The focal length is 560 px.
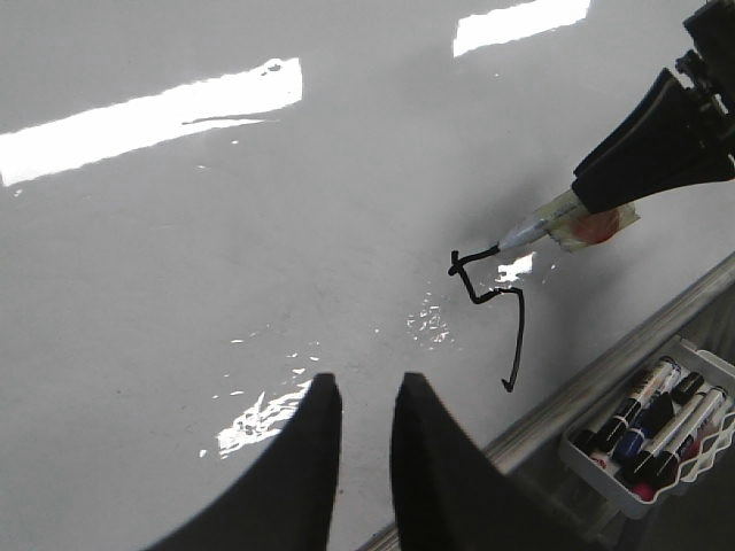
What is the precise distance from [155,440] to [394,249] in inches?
5.71

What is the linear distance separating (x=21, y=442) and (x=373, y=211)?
0.183 metres

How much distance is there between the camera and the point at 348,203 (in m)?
0.295

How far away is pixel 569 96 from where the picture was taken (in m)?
0.397

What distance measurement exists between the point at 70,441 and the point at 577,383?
268mm

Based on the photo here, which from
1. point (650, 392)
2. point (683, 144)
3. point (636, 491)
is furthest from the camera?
point (650, 392)

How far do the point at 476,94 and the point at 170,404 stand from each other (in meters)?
0.250

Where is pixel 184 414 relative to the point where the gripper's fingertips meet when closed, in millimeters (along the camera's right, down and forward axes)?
(-75, 34, 119)

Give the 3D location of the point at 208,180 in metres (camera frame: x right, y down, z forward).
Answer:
(-0.074, -0.033, 0.262)

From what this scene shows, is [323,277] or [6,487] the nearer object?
[6,487]

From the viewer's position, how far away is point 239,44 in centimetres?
28.6

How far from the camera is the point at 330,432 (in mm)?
88

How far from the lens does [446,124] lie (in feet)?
1.108

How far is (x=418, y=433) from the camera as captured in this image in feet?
0.287

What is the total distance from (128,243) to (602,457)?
1.393 feet

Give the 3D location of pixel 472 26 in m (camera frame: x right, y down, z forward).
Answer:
(0.067, -0.146, 0.368)

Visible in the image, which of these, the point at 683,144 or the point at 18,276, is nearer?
the point at 18,276

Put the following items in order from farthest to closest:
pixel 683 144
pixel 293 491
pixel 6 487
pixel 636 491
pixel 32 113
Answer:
pixel 636 491 > pixel 683 144 > pixel 32 113 > pixel 6 487 > pixel 293 491

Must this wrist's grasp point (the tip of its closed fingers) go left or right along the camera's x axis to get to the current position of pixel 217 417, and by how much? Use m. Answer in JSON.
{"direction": "left", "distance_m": 0.063}

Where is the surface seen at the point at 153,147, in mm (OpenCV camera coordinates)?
(-96, -47, 254)

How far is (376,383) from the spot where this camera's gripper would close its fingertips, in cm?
16.5

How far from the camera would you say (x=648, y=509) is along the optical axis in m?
0.451

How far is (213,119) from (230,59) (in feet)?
0.115

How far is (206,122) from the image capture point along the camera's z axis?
0.880 feet

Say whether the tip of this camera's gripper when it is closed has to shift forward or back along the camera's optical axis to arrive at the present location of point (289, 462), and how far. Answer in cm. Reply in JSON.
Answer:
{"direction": "back", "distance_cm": 3.8}

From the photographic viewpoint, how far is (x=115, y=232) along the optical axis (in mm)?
238
